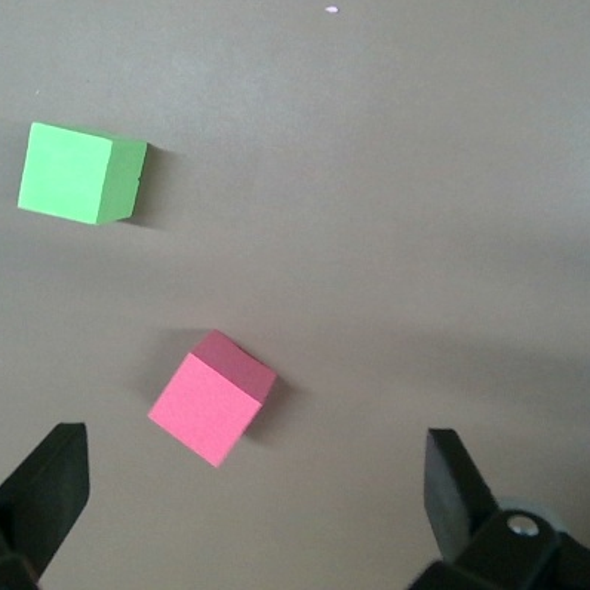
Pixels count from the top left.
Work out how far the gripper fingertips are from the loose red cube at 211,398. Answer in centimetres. 23.7 cm
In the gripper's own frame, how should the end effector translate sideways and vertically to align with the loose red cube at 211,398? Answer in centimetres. 4.6 cm to the left, 6.5 cm down
